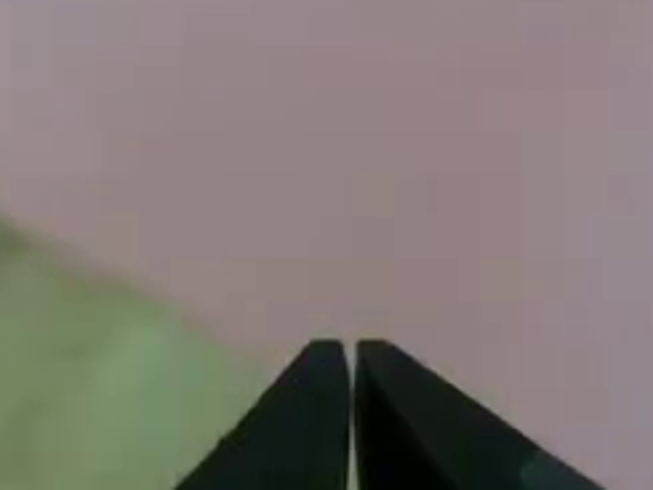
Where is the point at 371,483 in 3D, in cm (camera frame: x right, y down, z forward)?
(0.5, 2.5, 9.2)

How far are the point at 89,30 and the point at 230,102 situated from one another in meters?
0.03

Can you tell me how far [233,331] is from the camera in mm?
130

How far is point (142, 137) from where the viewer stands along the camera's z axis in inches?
5.27

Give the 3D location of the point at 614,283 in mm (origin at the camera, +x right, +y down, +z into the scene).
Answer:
(44, 6, 134)

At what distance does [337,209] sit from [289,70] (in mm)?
23

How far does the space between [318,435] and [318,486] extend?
0.01 meters

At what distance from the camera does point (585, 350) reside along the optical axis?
0.13 m

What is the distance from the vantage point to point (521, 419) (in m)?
0.13

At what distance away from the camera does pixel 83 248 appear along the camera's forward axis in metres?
0.13

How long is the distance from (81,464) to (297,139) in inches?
2.33

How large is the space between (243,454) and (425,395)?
0.02 m

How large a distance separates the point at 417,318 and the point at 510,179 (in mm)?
26

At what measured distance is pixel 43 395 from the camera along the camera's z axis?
0.420ft

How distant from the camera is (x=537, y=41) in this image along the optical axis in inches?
5.45

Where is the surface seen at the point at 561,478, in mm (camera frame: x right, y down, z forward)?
(19, 19, 70)

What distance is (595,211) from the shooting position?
0.14 metres

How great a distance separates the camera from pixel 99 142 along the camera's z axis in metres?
0.13
